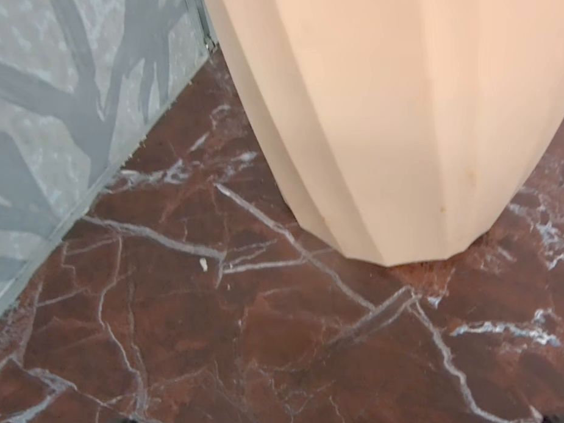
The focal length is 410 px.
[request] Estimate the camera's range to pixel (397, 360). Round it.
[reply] 0.21m.
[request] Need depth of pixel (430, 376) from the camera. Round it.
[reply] 0.20m.
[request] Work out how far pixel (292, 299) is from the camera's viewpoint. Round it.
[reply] 0.24m.
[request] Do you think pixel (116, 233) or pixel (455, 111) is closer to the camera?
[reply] Pixel (455, 111).
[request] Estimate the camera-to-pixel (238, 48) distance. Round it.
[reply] 0.16m.
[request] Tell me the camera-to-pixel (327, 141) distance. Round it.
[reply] 0.16m.
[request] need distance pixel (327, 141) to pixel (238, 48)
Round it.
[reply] 0.05m.
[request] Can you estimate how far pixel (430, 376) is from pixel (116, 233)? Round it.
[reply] 0.21m.
